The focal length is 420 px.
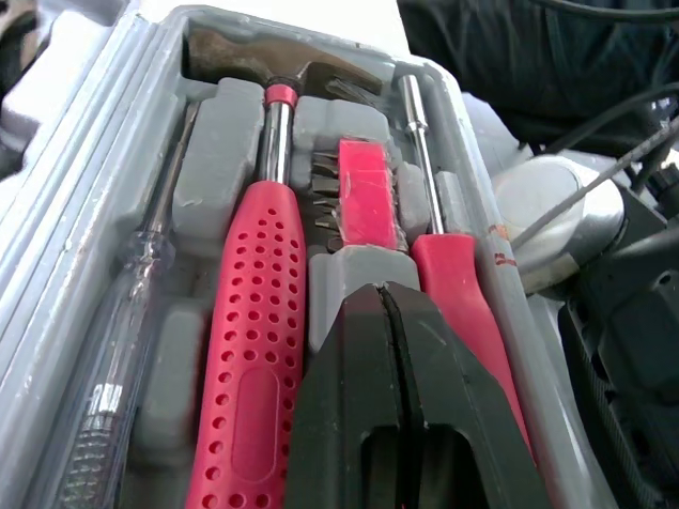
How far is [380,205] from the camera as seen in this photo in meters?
0.124

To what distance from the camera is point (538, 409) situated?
0.307ft

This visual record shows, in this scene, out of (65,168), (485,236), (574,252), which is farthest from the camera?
(574,252)

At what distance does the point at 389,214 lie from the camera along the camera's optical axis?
123mm

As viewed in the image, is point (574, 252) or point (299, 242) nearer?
point (299, 242)

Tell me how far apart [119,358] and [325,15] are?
0.231 m

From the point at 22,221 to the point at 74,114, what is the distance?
3.6cm

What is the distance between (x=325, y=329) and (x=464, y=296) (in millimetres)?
38

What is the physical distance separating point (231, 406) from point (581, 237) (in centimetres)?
25.3

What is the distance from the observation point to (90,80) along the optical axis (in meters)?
0.119

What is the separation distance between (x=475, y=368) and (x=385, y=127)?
0.328 ft

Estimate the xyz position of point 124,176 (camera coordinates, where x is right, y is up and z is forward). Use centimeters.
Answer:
(-5.4, 2.0, 10.6)

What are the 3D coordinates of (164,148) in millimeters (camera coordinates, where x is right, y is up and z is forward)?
(-49, 30, 118)

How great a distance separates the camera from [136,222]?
0.341ft

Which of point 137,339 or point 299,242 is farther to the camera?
point 299,242

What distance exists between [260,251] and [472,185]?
74mm

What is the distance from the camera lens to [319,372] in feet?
0.235

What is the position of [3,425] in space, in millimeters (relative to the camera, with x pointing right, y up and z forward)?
(-56, -28, 70)

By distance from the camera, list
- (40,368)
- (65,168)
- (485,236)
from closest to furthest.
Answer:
(40,368) → (65,168) → (485,236)

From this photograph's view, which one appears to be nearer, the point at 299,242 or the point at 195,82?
the point at 299,242

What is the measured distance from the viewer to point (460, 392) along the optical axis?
0.201 ft

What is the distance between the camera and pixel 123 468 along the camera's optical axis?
0.260 feet

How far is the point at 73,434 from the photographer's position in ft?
0.251
